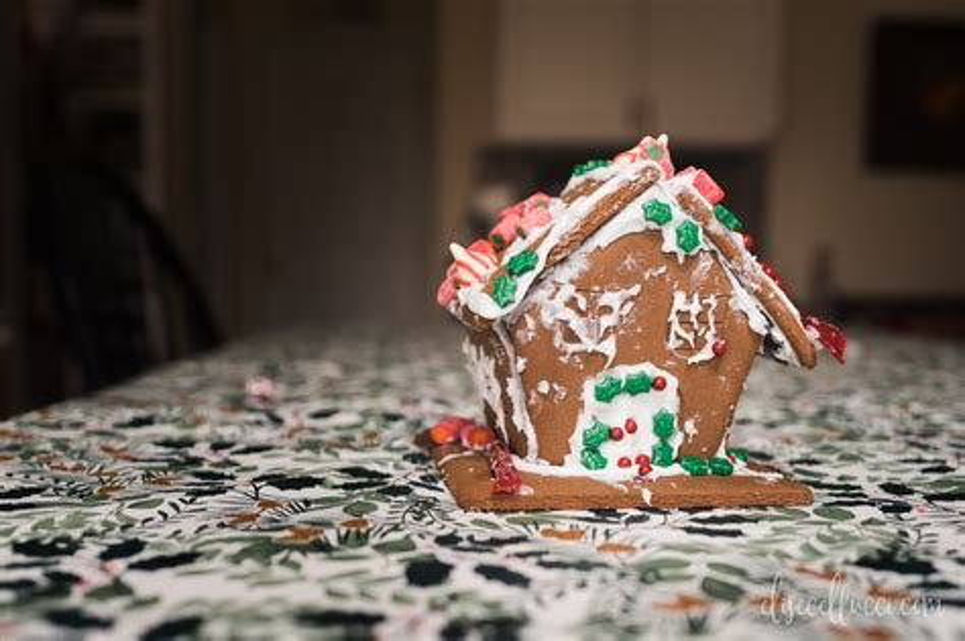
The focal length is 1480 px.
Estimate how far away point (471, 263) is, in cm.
69.9
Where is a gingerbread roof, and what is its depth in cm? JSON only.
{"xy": [599, 222], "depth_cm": 66.8}
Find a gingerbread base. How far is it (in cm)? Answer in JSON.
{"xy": [609, 495], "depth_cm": 65.2}
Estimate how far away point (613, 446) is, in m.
0.69
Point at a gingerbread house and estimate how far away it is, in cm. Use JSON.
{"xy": [619, 340], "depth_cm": 68.2}
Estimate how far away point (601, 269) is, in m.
0.68
